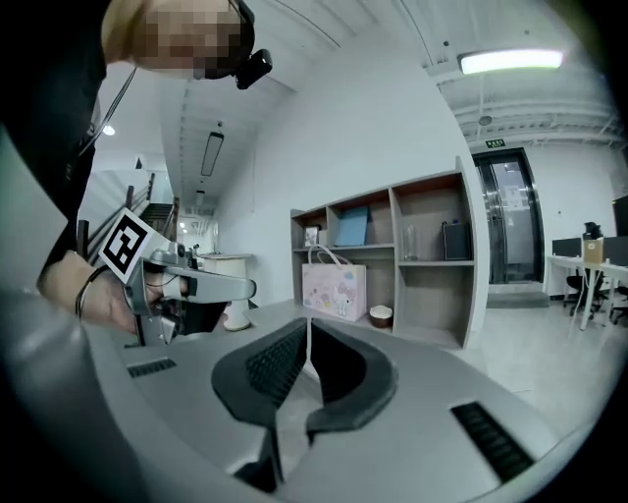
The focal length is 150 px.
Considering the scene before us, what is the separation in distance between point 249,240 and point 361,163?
62.36 inches

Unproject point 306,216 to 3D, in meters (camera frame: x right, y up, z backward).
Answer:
(-0.032, 0.193, -0.897)

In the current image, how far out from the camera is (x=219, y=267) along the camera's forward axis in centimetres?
128.8

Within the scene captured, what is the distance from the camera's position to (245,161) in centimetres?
203.0

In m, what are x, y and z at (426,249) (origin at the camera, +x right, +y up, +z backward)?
(0.450, -0.005, -0.496)

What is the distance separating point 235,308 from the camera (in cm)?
130.2

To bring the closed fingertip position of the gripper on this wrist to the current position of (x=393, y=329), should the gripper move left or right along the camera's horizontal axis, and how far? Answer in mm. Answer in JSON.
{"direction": "right", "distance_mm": 316}

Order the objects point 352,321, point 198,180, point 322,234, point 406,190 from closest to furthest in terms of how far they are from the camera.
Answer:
point 406,190 < point 352,321 < point 322,234 < point 198,180

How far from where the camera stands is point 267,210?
57.20 inches

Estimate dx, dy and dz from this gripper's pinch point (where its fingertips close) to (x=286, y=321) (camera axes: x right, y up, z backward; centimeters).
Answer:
(-11.6, -29.9, -54.9)

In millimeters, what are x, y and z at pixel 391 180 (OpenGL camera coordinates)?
(361, 308, -593)

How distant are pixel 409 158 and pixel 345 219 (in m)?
0.414

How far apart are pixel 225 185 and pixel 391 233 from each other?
12.172 ft

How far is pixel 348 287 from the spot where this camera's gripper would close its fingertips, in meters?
0.580

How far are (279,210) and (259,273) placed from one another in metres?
0.767

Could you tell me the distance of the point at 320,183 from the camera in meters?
0.917

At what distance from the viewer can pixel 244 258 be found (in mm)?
1429

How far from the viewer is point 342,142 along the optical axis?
770 millimetres

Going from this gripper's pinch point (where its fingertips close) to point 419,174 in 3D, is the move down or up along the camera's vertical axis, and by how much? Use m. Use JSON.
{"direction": "up", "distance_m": 0.359}

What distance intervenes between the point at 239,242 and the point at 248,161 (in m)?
1.227

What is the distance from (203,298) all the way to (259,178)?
1792 mm

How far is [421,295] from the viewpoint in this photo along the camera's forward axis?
505 mm

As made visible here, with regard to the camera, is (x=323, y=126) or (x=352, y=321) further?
(x=323, y=126)

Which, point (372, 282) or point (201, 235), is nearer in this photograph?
point (372, 282)

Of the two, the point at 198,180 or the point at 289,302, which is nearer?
the point at 289,302

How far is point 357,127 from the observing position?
689mm

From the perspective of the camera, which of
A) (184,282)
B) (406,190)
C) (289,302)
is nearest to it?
(184,282)
